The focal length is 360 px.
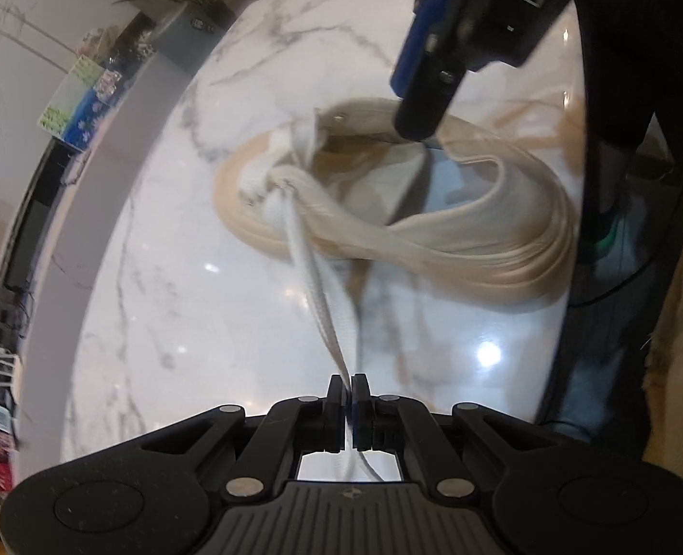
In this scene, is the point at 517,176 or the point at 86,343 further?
the point at 86,343

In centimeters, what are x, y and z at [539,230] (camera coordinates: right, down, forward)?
(8.1, -2.0, 13.1)

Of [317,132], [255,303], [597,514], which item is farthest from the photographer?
[255,303]

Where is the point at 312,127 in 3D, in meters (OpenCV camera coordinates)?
(-0.014, -0.072, 0.162)

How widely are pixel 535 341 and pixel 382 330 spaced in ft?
0.301

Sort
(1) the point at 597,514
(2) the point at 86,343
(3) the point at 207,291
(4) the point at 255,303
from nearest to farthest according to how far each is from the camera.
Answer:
(1) the point at 597,514
(4) the point at 255,303
(3) the point at 207,291
(2) the point at 86,343

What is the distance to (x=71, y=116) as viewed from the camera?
1.121 meters

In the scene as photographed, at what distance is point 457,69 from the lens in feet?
0.318

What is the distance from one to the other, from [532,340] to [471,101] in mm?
179

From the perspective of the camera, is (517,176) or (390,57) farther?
(390,57)

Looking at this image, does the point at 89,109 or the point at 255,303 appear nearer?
the point at 255,303

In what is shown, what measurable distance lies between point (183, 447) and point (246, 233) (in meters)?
0.176

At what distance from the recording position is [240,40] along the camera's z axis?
0.485 metres

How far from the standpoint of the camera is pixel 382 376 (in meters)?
0.207

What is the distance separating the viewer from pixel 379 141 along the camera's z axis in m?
0.187

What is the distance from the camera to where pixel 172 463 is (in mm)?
61

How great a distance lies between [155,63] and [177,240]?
53.51 inches

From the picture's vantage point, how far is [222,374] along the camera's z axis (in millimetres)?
271

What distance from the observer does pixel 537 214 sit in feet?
0.418

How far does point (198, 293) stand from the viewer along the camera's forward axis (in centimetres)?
31.6

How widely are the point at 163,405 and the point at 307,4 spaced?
560 millimetres

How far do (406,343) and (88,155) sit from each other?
1525 mm

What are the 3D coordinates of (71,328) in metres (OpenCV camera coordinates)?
(-1.111, 0.192, 1.159)
